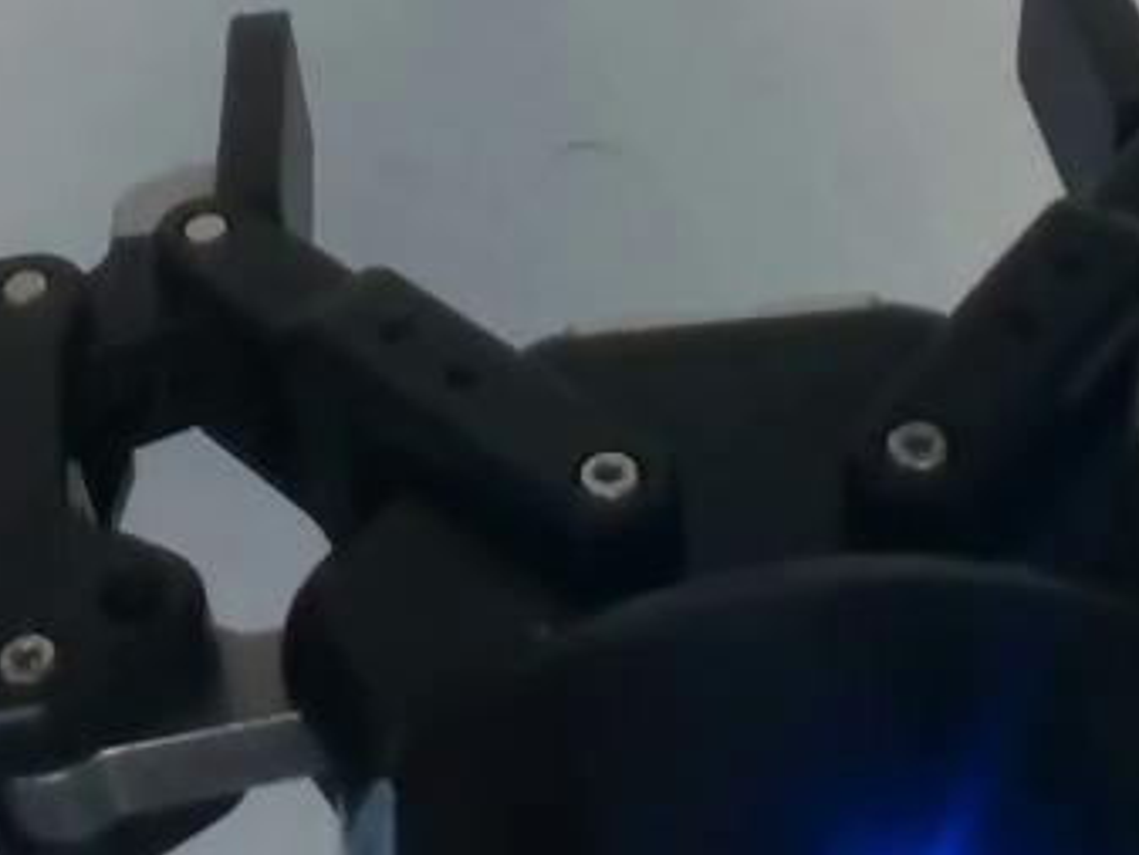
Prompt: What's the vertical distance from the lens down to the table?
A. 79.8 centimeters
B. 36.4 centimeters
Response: B. 36.4 centimeters

